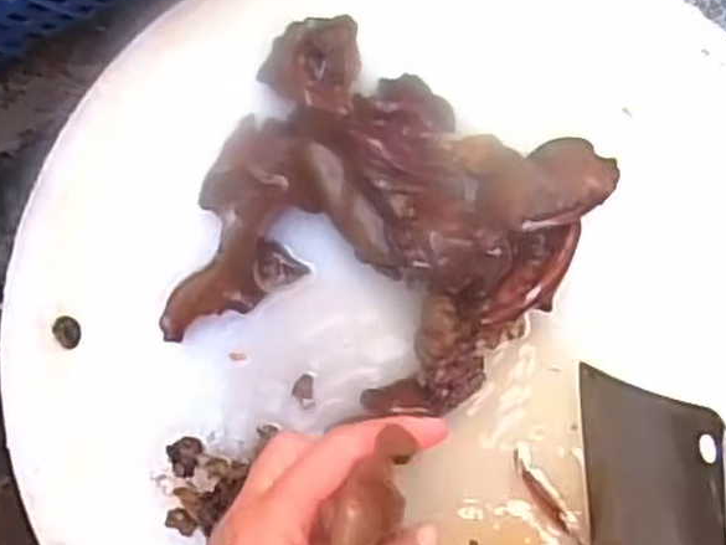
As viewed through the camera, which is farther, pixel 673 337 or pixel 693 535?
pixel 673 337

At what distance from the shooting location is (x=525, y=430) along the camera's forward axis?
43.4 cm

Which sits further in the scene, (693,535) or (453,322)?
(453,322)

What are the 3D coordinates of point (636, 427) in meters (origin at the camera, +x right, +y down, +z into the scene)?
(0.113, 0.064, 0.380)

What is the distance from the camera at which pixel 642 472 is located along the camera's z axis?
14.87 inches

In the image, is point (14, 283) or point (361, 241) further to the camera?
point (14, 283)

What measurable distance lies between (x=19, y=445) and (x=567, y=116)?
32.2 cm

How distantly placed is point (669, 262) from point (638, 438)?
3.66 inches

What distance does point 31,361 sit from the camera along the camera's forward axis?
47.7 centimetres

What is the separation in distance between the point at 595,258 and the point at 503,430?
92 mm

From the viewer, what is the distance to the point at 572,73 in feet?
1.39

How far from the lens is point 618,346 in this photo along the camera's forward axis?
42.9 cm

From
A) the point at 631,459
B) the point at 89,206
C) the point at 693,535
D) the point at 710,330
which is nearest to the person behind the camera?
the point at 693,535

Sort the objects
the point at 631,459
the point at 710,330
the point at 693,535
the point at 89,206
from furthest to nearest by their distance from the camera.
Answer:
the point at 89,206, the point at 710,330, the point at 631,459, the point at 693,535

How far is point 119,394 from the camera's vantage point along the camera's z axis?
46.8 centimetres

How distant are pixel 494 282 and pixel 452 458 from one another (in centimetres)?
9.4

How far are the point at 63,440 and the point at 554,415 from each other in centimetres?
24.7

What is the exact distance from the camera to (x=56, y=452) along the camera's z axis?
0.47 metres

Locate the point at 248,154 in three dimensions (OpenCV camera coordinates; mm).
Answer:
(-57, -59, 449)

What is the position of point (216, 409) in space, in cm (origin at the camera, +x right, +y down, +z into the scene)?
(-7.3, 6.8, 46.2)

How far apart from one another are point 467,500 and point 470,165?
16.0 cm

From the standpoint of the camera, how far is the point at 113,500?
465mm

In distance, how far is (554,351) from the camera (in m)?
0.43
